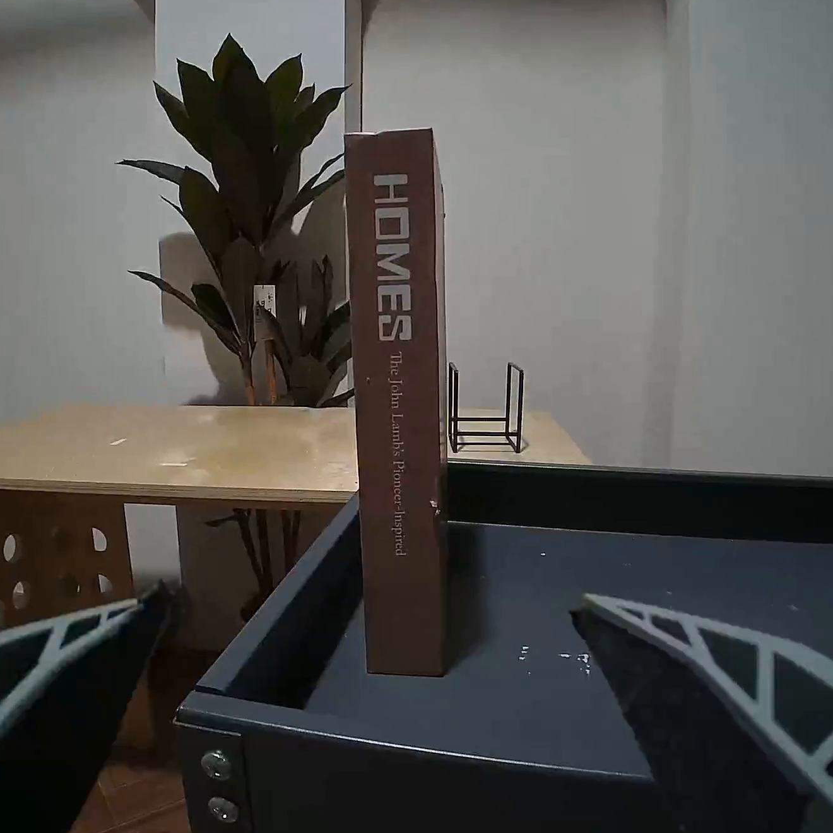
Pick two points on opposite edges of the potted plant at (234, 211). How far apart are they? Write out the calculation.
True size ≈ 68.6 cm
Opposite edges: (231, 36), (237, 359)
Size in the image = √((237 - 231)² + (359 - 36)²) = 323 px
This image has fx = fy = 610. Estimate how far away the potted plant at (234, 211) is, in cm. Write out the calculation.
Depth = focal length · true size / size in the image = 610 · 68.6 / 323 = 129.6 cm
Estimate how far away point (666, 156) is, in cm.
147.3
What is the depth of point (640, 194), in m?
1.523
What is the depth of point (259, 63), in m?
1.409
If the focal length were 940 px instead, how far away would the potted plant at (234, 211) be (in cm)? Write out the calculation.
Depth = focal length · true size / size in the image = 940 · 68.6 / 323 = 199.6 cm
